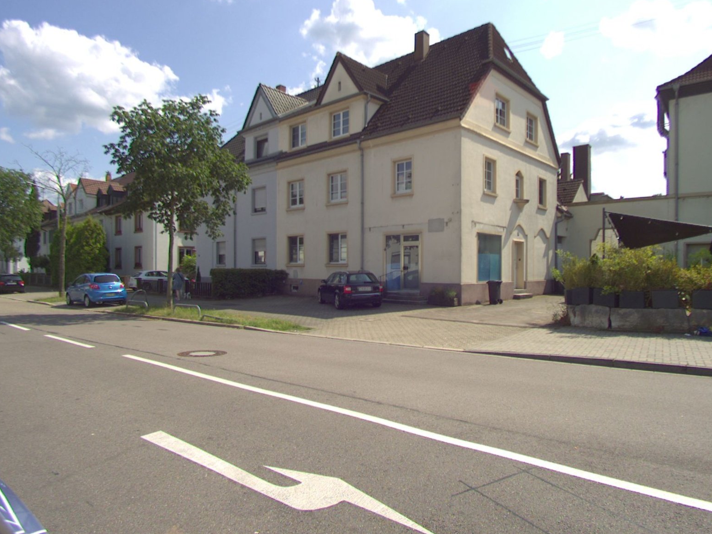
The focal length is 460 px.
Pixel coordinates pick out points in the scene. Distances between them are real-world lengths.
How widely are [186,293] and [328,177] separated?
9840mm

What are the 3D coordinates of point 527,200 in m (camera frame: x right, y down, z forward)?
(8.11, -3.04, 21.53)

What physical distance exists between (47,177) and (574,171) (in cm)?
3524

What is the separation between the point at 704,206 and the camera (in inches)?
885

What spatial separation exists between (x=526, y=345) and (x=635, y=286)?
142 inches

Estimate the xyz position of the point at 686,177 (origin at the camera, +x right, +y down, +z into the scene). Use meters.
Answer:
(16.75, -4.40, 22.94)

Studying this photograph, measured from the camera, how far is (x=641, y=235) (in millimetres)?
61226

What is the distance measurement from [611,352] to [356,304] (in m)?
9.65

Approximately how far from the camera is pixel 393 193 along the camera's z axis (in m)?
20.3

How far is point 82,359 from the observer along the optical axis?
25.5 feet

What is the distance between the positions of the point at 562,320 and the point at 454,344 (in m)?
4.64

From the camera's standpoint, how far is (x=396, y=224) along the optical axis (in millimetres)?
20139

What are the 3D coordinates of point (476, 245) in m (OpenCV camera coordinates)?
(4.95, -0.88, 18.79)

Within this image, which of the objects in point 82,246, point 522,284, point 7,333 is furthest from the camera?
point 82,246

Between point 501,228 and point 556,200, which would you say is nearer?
point 501,228

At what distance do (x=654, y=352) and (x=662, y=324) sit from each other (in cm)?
303

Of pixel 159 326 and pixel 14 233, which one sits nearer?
pixel 159 326

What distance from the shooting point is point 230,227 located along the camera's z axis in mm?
29306

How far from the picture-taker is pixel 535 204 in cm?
2324

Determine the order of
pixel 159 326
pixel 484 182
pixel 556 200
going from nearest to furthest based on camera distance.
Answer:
pixel 159 326, pixel 484 182, pixel 556 200

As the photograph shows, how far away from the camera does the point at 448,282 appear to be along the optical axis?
60.1 ft

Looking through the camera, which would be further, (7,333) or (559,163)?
(559,163)

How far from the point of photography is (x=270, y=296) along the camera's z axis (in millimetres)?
25549
